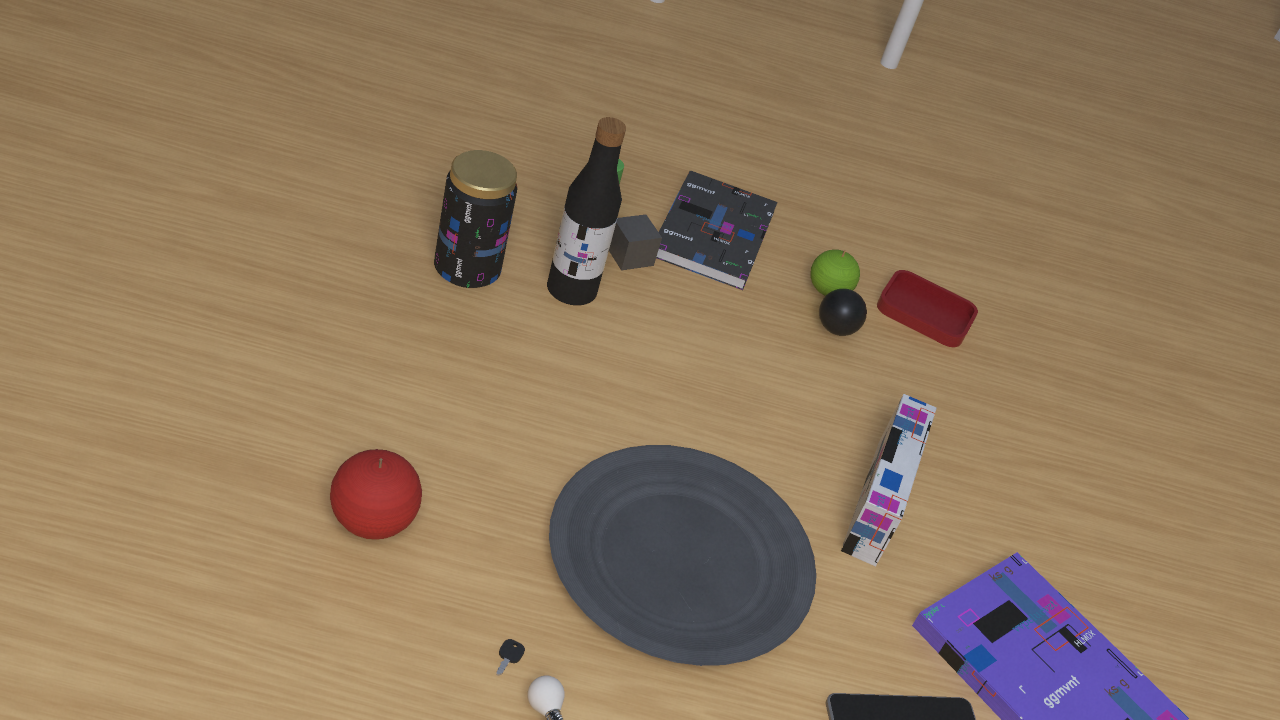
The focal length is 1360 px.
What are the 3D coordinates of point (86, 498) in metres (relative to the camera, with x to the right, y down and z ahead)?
(-0.502, 0.126, 1.234)

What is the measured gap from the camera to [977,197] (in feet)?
6.302

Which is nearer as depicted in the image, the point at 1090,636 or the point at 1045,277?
the point at 1090,636

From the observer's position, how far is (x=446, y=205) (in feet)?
4.880

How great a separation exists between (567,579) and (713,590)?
146 millimetres

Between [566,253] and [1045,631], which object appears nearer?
[1045,631]

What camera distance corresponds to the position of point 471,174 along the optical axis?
1.464 m

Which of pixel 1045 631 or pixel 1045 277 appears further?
pixel 1045 277

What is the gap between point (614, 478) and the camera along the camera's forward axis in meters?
1.376

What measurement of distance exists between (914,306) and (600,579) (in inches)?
24.76

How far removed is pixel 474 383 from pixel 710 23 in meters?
0.907

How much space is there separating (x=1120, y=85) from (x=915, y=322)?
0.858 meters

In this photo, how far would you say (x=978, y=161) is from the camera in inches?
78.38

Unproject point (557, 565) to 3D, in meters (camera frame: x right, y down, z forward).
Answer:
(-0.077, 0.193, 1.275)

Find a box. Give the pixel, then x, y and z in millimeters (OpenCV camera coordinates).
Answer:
[889,480], at (250, 121, 1361)

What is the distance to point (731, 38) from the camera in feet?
6.859

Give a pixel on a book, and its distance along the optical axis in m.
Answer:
(715, 229), 1.705 m

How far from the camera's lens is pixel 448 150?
1.728 meters

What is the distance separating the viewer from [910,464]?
1384 millimetres
